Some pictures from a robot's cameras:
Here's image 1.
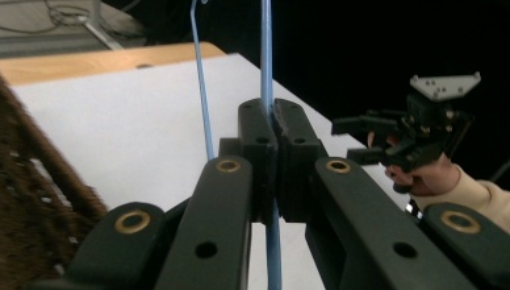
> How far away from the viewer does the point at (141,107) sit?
43.3cm
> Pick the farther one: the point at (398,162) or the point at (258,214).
The point at (398,162)
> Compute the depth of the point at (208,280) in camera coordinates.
4.7cm
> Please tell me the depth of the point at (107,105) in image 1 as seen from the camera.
40.8cm
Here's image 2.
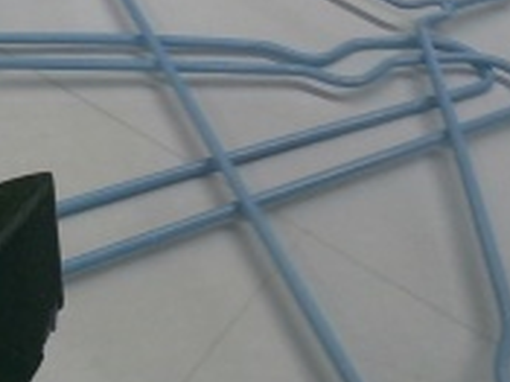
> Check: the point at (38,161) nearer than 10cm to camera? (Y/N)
N
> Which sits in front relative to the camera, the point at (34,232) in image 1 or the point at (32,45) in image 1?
The point at (34,232) in image 1
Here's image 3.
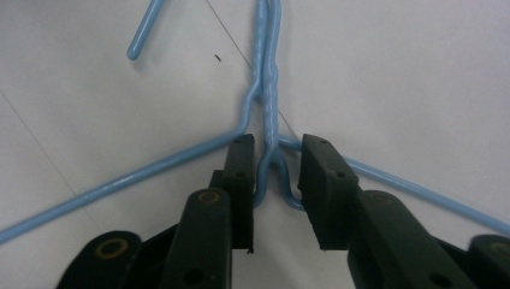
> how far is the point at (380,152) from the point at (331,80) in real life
3.9cm
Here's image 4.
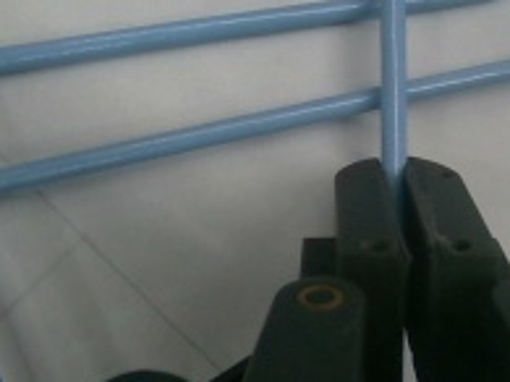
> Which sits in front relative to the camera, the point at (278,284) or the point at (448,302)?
The point at (448,302)
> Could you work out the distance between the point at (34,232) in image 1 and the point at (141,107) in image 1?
23.1cm
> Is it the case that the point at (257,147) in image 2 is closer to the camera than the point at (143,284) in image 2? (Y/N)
N
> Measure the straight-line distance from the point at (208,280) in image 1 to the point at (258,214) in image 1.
4.8cm
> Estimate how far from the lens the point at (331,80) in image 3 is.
11.2cm
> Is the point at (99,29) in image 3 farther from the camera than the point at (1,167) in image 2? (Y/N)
N
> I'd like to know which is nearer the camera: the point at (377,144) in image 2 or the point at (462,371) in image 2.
The point at (462,371) in image 2
